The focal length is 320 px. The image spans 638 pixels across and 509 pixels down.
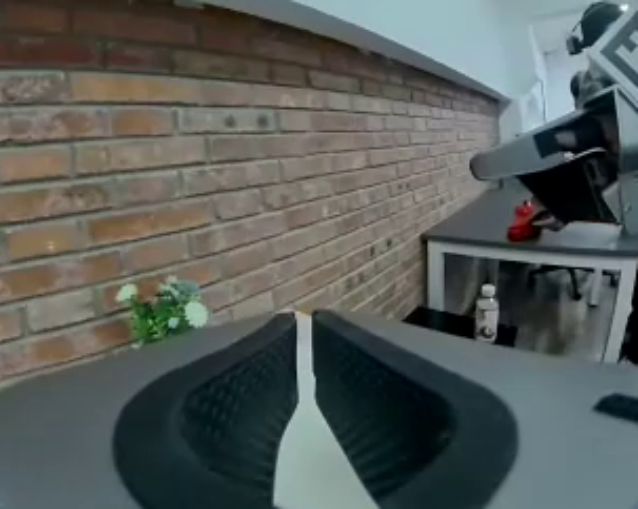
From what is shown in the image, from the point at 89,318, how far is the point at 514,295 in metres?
2.486

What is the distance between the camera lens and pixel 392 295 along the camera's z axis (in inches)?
47.51

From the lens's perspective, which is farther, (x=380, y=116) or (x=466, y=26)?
(x=466, y=26)

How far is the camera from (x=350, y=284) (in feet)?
3.255

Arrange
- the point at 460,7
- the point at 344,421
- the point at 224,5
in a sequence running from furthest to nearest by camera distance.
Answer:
1. the point at 460,7
2. the point at 224,5
3. the point at 344,421

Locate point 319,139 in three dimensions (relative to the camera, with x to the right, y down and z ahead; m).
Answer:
(0.002, -0.299, 0.796)

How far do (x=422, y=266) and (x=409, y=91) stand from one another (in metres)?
0.737

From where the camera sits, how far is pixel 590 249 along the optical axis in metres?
0.900

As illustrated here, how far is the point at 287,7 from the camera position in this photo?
50.4cm

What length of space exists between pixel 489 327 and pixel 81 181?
1105mm

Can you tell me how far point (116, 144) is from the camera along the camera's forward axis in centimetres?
44.6

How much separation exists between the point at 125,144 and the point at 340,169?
22.62 inches

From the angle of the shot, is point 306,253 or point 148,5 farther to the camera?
point 306,253

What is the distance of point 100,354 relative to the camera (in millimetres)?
494

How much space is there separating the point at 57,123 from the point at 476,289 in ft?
7.453

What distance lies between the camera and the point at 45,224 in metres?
0.394

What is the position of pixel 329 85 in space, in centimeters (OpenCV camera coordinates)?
(3.3, -46.4, 79.3)

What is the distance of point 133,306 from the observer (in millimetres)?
506

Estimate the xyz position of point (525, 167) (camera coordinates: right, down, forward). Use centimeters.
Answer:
(16.3, -6.0, 22.1)

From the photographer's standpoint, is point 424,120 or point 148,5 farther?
point 424,120

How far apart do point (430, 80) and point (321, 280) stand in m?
1.081

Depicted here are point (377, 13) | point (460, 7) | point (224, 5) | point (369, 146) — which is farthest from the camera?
point (460, 7)

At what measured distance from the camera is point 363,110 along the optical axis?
3.023 ft
